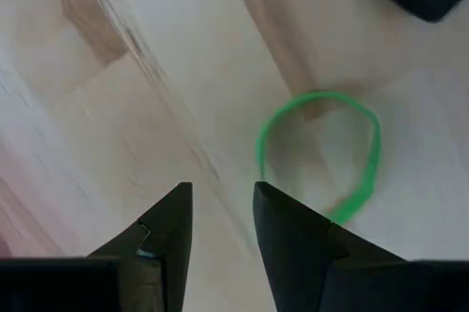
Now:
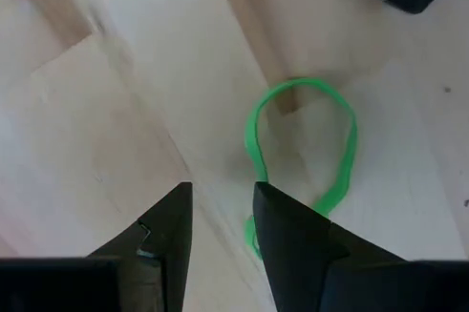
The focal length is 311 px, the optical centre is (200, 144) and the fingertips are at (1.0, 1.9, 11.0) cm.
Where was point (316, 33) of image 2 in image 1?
[338, 46]
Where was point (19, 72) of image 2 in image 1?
[65, 89]
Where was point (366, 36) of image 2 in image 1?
[387, 46]
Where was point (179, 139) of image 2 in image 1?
[206, 145]
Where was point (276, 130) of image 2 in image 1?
[300, 136]
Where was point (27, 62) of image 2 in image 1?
[71, 79]
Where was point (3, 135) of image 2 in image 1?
[51, 144]
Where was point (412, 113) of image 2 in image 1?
[436, 117]
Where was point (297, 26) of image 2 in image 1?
[319, 40]
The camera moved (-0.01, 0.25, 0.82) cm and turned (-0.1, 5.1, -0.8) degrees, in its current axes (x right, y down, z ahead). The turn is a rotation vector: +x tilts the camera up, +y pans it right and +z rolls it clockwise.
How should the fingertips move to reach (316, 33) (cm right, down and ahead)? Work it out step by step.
Same point in image 1: (338, 46)
Lens distortion: small
Corrected for the turn = (338, 46) rotated by (0.1, -5.1, 0.8) degrees = (307, 50)
Disparity in y = 50 − 33 = 17 px
Pixels from centre = 50 − 144 = -94 px
Depth = (focal length × move down − pixels from centre × move ahead) / disparity = (311 × 0.25 − (-94) × 0.82) / 17 = (77.75 − (-77.08)) / 17 = 154.83 / 17 = 9.1 cm
Right of the camera = (x − centre x) × depth / focal length = (316 − 200) × 9.1 / 311 = 3.4 cm
Down from the camera = (y − centre y) × depth / focal length = (33 − 144) × 9.1 / 311 = -3.2 cm
Offset = (right, down, depth) − fingertips = (3.4, -3.2, 9.1) − (1.0, 1.9, 11.0) = (2.4, -5.1, -1.9) cm
Would closing now pinch that exact spot? no
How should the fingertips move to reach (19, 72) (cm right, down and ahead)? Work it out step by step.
Same point in image 1: (65, 89)
Lens distortion: small
Corrected for the turn = (65, 89) rotated by (0.1, -5.1, 0.8) degrees = (31, 84)
Disparity in x = 31 − 19 = 12 px
Pixels from centre = 31 − 200 = -169 px
Depth = (focal length × move right − pixels from centre × move ahead) / disparity = (311 × (-0.01) − (-169) × 0.82) / 12 = (-3.11 − (-138.58)) / 12 = 135.47 / 12 = 11.3 cm
Right of the camera = (x − centre x) × depth / focal length = (19 − 200) × 11.3 / 311 = -6.6 cm
Down from the camera = (y − centre y) × depth / focal length = (72 − 144) × 11.3 / 311 = -2.6 cm
Offset = (right, down, depth) − fingertips = (-6.6, -2.6, 11.3) − (1.0, 1.9, 11.0) = (-7.6, -4.5, 0.3) cm
Would closing now pinch that exact spot? no
